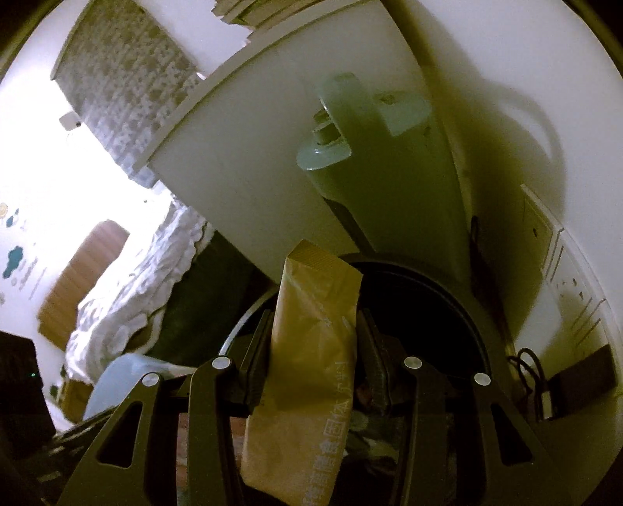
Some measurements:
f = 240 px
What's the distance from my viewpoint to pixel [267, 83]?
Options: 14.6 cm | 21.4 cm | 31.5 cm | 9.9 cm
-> 31.5 cm
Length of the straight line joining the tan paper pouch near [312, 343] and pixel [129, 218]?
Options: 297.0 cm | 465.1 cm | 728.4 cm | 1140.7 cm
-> 297.0 cm
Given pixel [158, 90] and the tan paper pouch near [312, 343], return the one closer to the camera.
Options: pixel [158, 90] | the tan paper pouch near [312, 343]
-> the tan paper pouch near [312, 343]
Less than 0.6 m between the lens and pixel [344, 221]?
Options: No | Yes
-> Yes
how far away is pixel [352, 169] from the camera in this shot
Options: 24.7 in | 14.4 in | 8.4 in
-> 8.4 in
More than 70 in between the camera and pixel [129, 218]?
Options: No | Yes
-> Yes
